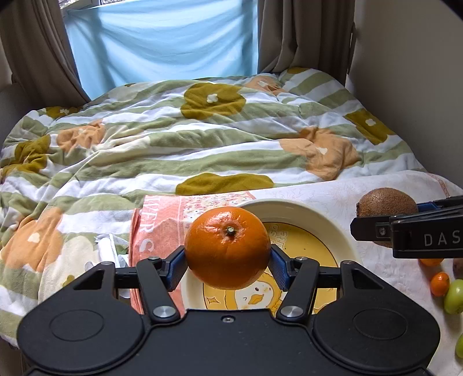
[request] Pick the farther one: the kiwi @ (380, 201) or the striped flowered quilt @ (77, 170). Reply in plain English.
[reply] The striped flowered quilt, I'd say.
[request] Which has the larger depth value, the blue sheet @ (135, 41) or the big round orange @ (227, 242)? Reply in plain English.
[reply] The blue sheet, by depth.
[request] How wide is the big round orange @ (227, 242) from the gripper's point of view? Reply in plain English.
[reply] Looks like 5.1 cm.
